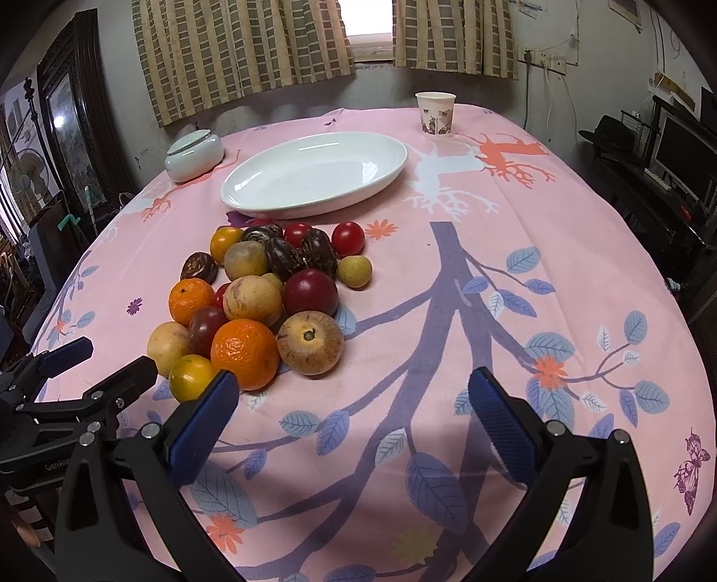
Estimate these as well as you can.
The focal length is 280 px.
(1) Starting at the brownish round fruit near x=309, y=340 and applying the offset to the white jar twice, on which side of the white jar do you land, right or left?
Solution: left
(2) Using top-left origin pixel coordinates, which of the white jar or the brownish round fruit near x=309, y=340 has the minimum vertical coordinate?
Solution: the white jar
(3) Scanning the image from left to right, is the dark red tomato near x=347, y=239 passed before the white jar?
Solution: no
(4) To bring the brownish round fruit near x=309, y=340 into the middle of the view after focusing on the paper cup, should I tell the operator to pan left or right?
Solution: left
